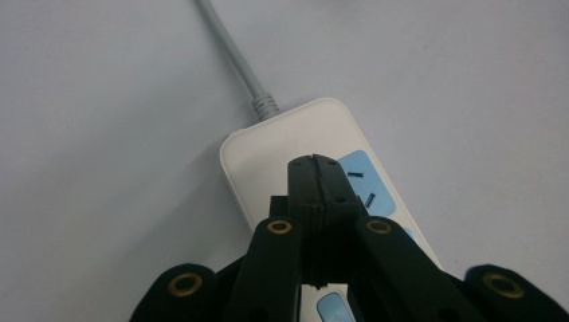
does the spot at pixel x=381, y=105 exceed 8.2 cm in distance from the camera
Answer:
Yes
Report the depth value at the spot at pixel x=159, y=85.
Answer:
Approximately 16.9 cm
Which of the spot at pixel x=287, y=222 or the spot at pixel x=78, y=118 is the shorter distance from the camera?
Answer:
The spot at pixel x=287, y=222
Distance of the spot at pixel x=134, y=298 from the lens?
Answer:
Approximately 13.7 cm
What's the length of the vector from the spot at pixel x=514, y=175 to the spot at pixel x=189, y=191?
Answer:
Approximately 19.9 cm
